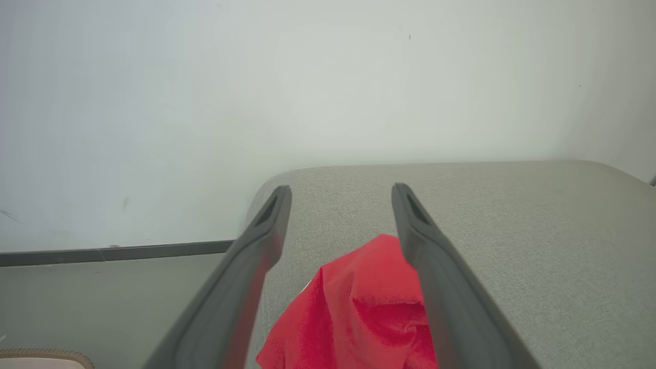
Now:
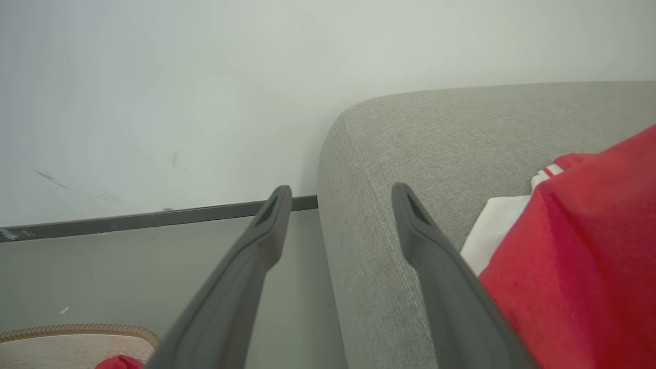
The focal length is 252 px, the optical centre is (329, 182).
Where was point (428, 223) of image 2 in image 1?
on the gripper
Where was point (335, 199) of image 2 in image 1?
hidden
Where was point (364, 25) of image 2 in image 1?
[316, 93]
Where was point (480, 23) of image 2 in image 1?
[412, 98]
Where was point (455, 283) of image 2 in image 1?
on the gripper
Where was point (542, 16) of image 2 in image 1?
[464, 95]
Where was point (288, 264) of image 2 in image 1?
hidden
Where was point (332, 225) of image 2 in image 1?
hidden
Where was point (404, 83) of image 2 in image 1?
[351, 138]
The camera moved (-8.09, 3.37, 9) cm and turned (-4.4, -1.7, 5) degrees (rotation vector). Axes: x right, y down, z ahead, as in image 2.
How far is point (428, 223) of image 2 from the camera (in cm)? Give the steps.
In image 1: it moves with the camera, so can't triangulate
Estimated depth ≈ 8.2 cm
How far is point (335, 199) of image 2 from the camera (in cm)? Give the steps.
In image 1: hidden, so can't triangulate
Estimated depth ≈ 30.0 cm
